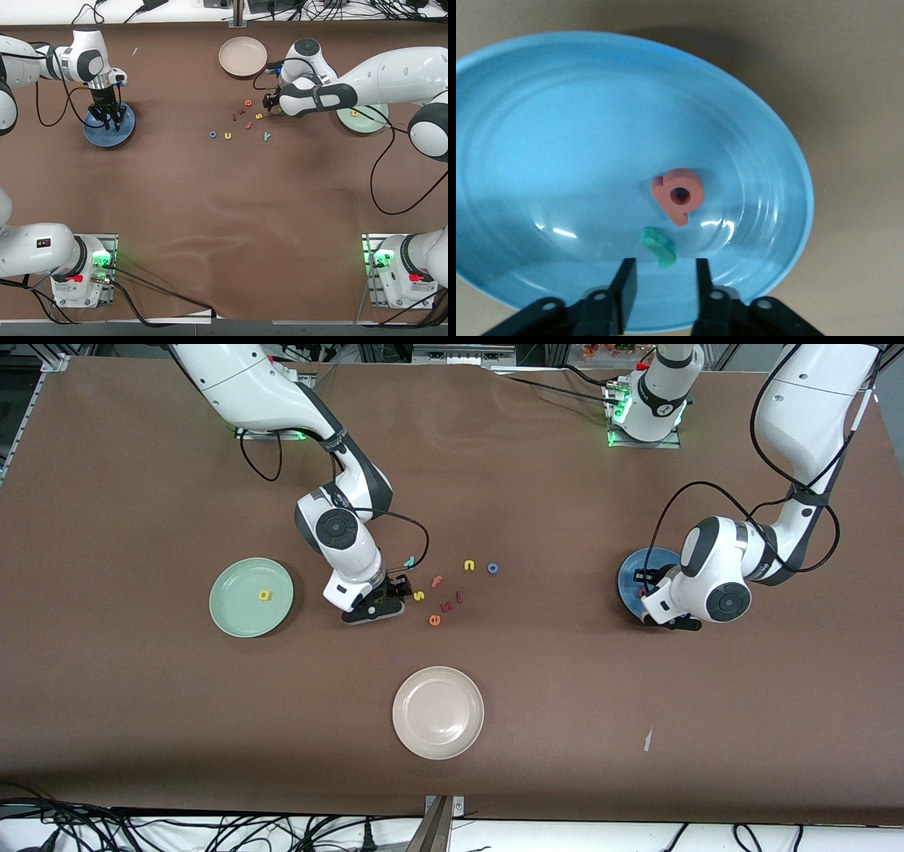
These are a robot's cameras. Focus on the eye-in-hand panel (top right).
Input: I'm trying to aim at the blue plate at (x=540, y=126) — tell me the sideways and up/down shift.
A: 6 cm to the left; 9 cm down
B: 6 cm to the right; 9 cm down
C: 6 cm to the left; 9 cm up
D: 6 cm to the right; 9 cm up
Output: C
